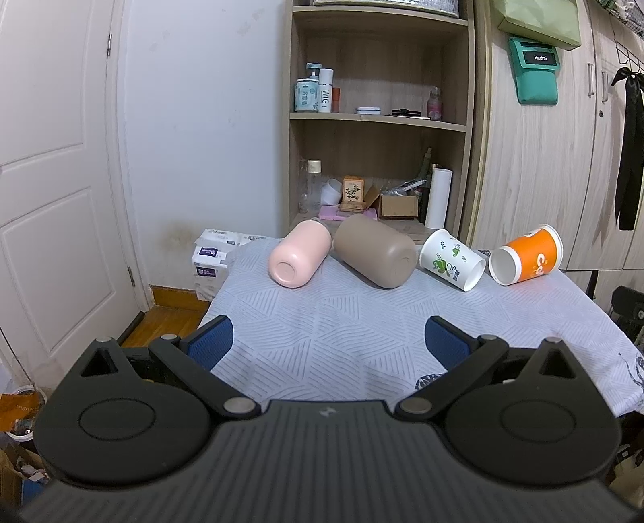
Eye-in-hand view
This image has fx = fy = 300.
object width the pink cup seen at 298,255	2.4 inches
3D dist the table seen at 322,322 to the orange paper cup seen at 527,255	12.7 inches
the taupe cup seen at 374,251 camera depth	14.8 inches
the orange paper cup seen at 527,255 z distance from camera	15.0 inches
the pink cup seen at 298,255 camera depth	14.3 inches
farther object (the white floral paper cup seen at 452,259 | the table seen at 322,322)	the white floral paper cup
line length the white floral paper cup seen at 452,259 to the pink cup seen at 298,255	8.1 inches
